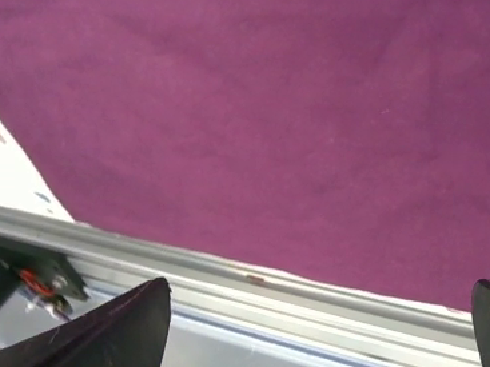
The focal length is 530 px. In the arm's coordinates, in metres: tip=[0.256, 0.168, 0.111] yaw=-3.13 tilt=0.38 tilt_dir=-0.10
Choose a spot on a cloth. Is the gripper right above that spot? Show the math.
Cloth: pixel (413, 98)
Going straight down, the gripper lands at: (412, 96)
Gap right in the image ≈ 0.001 m
Gap up in the image ≈ -0.001 m
Image right, in the arm's axes = (cos(yaw), sin(yaw)) = (cos(-3.13), sin(-3.13)) = (-1.000, -0.012)
Image up, in the arm's axes = (-sin(yaw), cos(yaw)) = (0.012, -1.000)
Move = gap right × image right + gap up × image up = 0.001 × (-1.000, -0.012) + (-0.001) × (0.012, -1.000) = (-0.001, 0.001) m
Target = tip + move = (0.256, 0.168) + (-0.001, 0.001) = (0.255, 0.169) m
Length of the move = √((-0.001)² + 0.001²) = 0.001 m
Lined up (within 0.02 m)? 0.001 < 0.02, so yes
